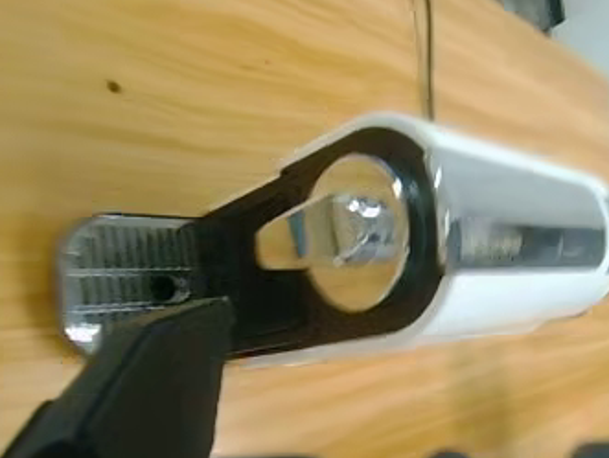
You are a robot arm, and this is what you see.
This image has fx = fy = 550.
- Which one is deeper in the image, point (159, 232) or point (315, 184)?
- point (159, 232)
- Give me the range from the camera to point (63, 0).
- 38.0 cm
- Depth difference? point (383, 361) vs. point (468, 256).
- 25.5 cm
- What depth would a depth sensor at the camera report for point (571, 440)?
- 65.7 cm
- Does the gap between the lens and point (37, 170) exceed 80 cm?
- no
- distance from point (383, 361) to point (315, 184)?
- 24.8 cm
